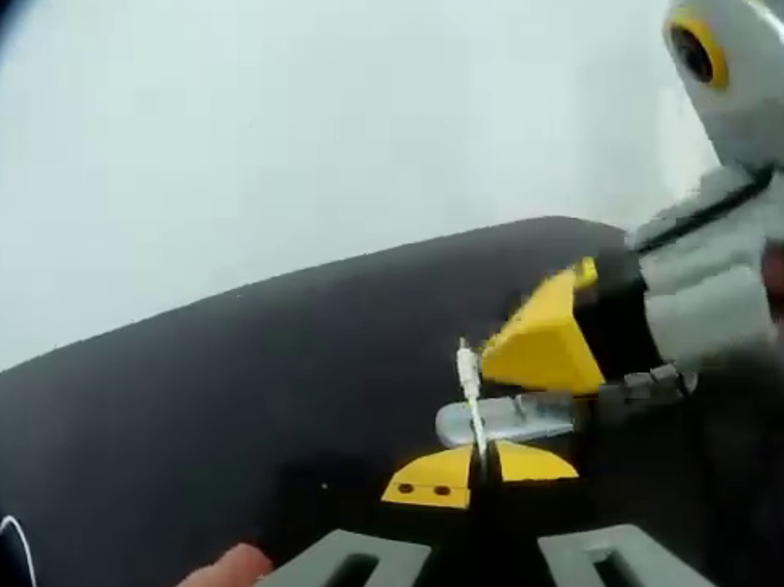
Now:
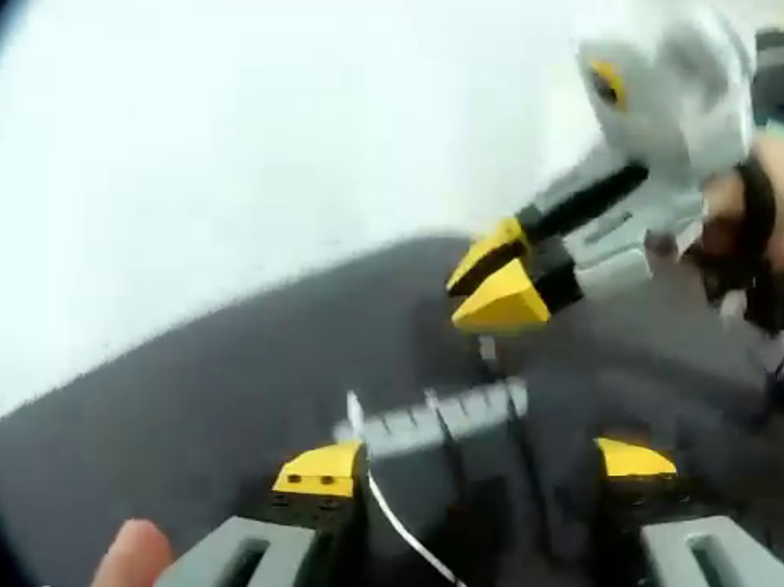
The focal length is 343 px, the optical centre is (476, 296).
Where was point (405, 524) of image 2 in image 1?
hidden
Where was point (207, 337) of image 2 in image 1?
[286, 288]
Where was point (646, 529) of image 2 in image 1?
on the gripper
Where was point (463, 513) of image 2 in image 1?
hidden
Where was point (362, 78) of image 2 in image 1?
[476, 34]
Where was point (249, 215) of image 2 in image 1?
[351, 162]
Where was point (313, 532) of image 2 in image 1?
on the gripper
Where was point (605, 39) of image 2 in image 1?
moved
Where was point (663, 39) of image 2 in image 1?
moved
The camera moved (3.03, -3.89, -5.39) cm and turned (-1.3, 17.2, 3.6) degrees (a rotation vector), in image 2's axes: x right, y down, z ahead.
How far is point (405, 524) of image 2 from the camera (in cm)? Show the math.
In image 1: hidden, so can't triangulate
Depth ≈ 14.1 cm
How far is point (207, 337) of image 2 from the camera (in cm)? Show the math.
In image 1: (286, 288)
Lens distortion: too large to triangulate
Depth ≈ 24.8 cm
